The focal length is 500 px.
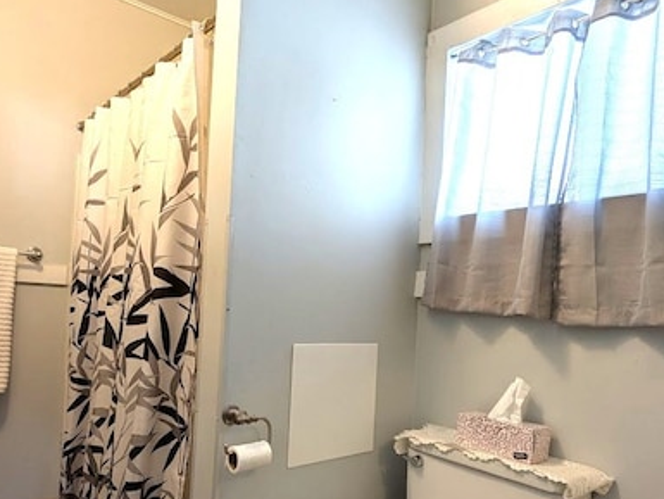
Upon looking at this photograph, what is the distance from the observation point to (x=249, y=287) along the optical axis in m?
1.32

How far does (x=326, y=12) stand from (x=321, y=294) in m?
0.82

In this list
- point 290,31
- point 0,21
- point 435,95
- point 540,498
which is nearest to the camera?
point 540,498

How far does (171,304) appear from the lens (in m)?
1.51

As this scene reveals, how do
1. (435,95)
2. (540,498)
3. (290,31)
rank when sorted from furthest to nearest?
(435,95)
(290,31)
(540,498)

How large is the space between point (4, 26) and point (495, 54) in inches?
84.4

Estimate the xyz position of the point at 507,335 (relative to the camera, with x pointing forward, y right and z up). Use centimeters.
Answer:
(151, 53, -27)

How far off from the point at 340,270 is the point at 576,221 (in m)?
0.66

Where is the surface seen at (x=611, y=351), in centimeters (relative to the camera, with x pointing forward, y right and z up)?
(131, 73, -27)

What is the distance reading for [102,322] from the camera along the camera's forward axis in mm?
1808

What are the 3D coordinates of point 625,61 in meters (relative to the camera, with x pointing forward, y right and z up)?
(1.36, 0.75, 0.47)

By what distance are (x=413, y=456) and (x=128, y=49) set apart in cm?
246

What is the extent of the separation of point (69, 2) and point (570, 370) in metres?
2.72

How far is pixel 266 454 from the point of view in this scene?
48.3 inches

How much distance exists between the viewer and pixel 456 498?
4.37ft

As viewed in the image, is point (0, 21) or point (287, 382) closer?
point (287, 382)

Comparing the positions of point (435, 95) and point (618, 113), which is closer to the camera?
point (618, 113)

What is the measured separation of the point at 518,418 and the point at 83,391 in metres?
1.62

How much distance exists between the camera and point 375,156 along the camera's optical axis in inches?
64.9

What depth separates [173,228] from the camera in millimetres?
1523

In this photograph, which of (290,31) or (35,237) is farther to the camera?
(35,237)

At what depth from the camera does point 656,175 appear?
126 cm

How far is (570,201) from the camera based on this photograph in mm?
1391
